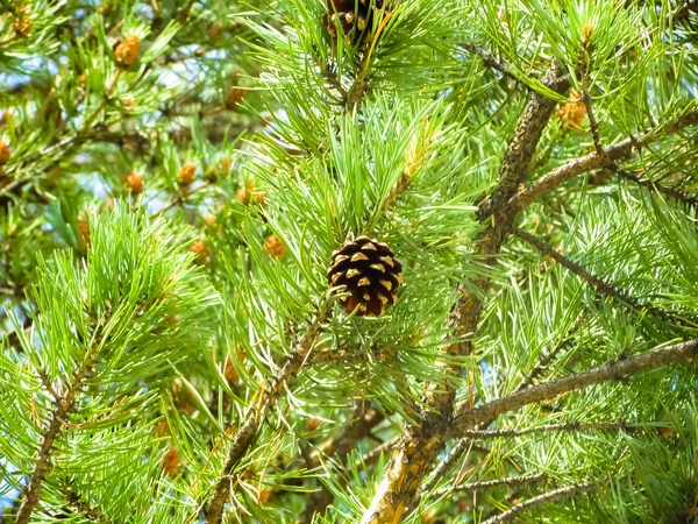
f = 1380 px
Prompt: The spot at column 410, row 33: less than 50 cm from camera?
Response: no

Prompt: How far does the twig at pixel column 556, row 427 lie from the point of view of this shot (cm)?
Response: approx. 92.2 cm

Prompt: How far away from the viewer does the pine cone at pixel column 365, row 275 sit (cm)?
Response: approx. 73.0 cm

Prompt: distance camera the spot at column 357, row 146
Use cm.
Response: approx. 74.8 cm

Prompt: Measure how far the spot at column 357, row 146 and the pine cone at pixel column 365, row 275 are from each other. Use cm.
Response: approx. 7.2 cm

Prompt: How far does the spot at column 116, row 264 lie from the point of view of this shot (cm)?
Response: approx. 81.8 cm

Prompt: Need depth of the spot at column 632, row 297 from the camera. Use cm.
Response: approx. 93.8 cm

